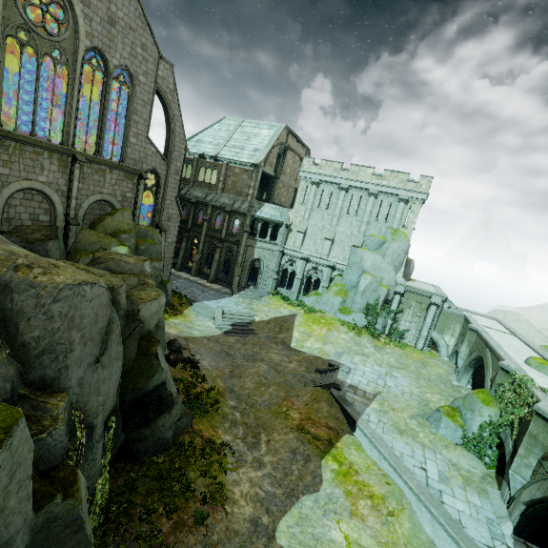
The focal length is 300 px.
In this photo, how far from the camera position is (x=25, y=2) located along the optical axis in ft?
55.1

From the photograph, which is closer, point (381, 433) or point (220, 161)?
point (381, 433)

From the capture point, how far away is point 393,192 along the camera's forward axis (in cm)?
3187

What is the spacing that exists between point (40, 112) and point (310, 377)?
32.3 m

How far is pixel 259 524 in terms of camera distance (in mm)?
11337

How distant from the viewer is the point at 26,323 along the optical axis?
7175mm

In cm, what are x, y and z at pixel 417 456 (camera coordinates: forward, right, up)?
(1527, 722, -912)

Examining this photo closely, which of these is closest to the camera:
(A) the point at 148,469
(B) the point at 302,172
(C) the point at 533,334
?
(A) the point at 148,469

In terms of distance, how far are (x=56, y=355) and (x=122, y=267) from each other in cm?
687

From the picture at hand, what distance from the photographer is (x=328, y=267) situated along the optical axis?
1376 inches

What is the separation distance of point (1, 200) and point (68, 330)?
16.1 m

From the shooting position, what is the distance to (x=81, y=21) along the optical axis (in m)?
19.3

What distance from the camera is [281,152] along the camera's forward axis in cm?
3786

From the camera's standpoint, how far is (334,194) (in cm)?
3447

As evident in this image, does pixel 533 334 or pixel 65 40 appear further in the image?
pixel 533 334

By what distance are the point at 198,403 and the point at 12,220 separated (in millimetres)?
16281

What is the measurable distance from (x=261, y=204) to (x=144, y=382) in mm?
27397

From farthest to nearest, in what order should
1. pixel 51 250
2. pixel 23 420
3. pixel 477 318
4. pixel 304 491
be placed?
pixel 477 318 > pixel 51 250 > pixel 304 491 > pixel 23 420

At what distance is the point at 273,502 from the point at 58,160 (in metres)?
23.4

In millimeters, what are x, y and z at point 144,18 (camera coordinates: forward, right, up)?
(22936, -9709, 19146)

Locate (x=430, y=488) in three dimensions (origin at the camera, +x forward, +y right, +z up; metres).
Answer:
(13.35, 6.86, -9.40)

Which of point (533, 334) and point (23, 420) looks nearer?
point (23, 420)

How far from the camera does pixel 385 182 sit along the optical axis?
32.1 meters
